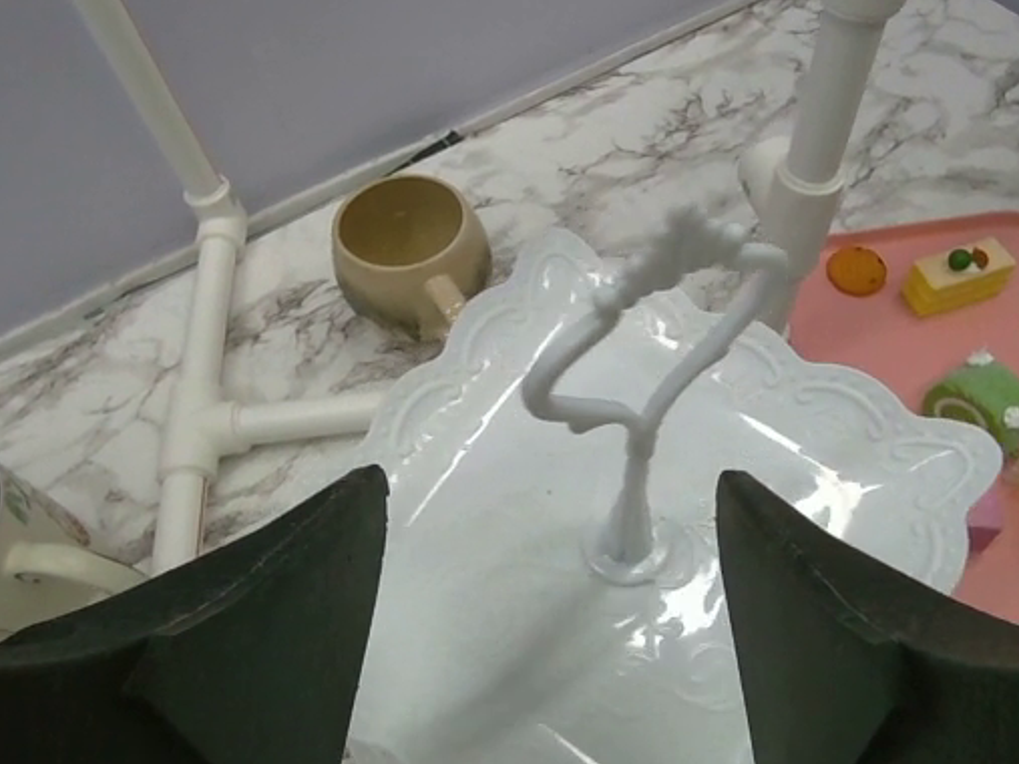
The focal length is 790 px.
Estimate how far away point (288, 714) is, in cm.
10.0
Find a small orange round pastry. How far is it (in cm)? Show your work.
Location: (857, 272)
Opposite edges: (827, 271), (885, 271)
Size in the image = 885 - 827 = 58 px
Real size ~ 4.1 cm
Distance = focal length * real size / size in the image = 790 * 4.1 / 58 = 55.8 cm
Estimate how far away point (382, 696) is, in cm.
18.3
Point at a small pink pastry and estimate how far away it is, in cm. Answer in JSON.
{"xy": [983, 523], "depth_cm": 42.9}
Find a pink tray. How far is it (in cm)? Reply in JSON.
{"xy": [871, 336], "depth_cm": 53.7}
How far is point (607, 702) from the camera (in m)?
0.18
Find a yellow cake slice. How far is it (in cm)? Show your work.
Location: (943, 282)
Opposite edges: (903, 294), (1014, 260)
Size in the image = sqrt((1014 - 903)**2 + (294 - 260)**2) = 116 px
Real size ~ 7.4 cm
Distance = focal length * real size / size in the image = 790 * 7.4 / 116 = 50.4 cm
